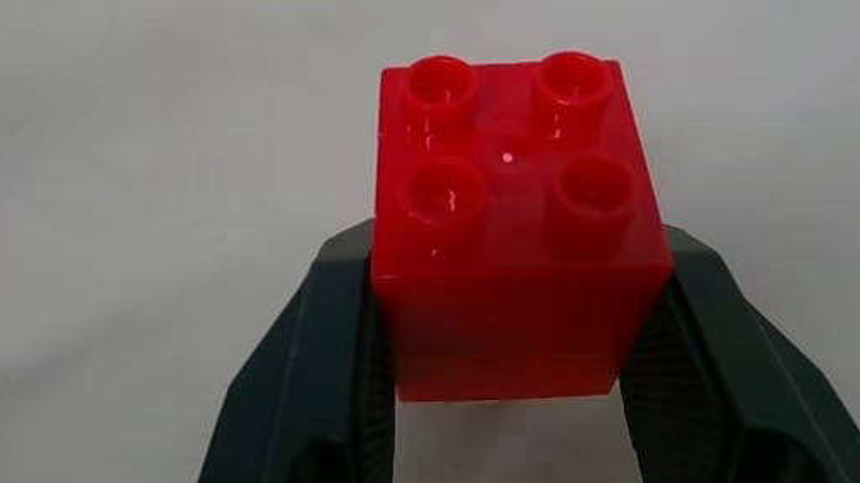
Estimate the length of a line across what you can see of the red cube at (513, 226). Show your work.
Actual span: about 3.0 cm
Endpoints: (376, 230), (660, 222)
Span in pixels = sqrt((660 - 376)^2 + (230 - 222)^2) = 284 px
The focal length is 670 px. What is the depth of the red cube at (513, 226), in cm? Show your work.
Depth = focal length * actual span / span in pixels = 670 * 3.0 / 284 = 7.1 cm
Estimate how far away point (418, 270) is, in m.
0.069
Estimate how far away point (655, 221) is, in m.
0.071
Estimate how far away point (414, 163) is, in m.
0.076
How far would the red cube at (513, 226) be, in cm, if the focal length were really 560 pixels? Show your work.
Depth = focal length * actual span / span in pixels = 560 * 3.0 / 284 = 5.9 cm
